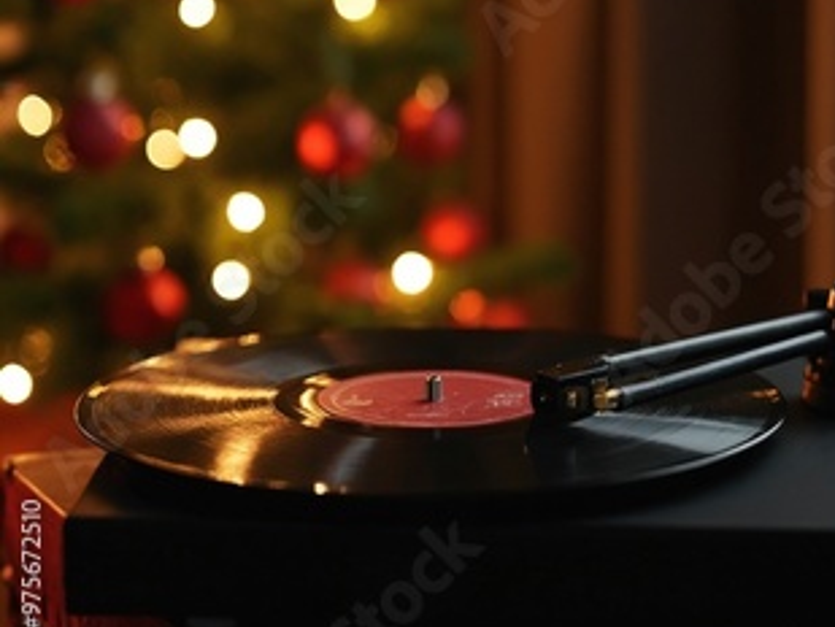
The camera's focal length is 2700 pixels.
[request] Which is nearer to the camera, would you say: the red record label near (425,398) or the surface at (503,68)? Tell me briefly.
[reply] I'd say the red record label near (425,398).
[request] Less than 6.2 ft from the camera: is that where the vinyl record near (406,417) is? Yes or no?
[reply] Yes.
[request] Is the surface at (355,558) farther from the camera than the surface at (20,282), or is it the other way around? Tell me briefly.
[reply] The surface at (20,282) is further.
